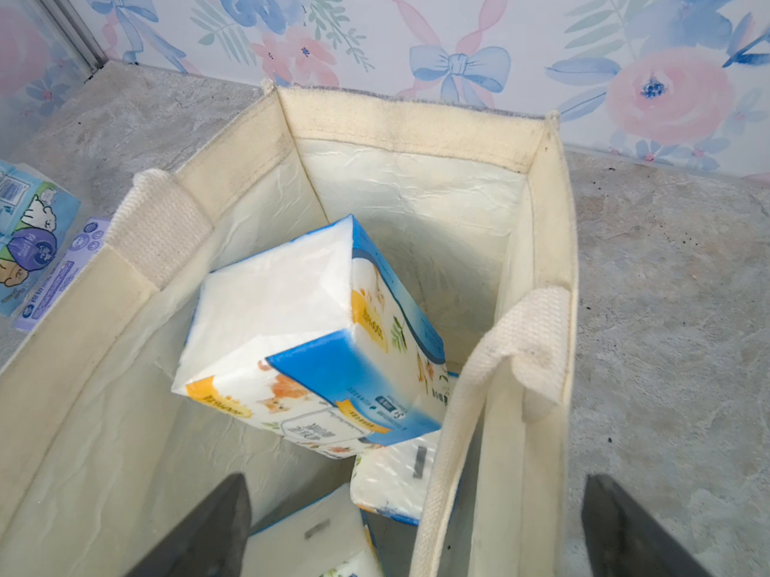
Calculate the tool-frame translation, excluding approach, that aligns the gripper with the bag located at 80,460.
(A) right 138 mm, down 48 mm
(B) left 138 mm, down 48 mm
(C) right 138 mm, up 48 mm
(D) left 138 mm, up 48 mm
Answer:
B
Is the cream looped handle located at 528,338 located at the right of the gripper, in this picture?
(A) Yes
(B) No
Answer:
A
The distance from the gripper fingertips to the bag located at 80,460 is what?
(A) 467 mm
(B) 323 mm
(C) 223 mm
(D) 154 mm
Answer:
D
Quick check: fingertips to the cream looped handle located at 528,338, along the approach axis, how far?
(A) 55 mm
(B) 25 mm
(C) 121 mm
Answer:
A
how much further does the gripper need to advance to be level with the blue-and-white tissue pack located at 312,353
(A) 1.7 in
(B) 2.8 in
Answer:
B
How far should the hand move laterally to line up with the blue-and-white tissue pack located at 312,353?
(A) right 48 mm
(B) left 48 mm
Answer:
B
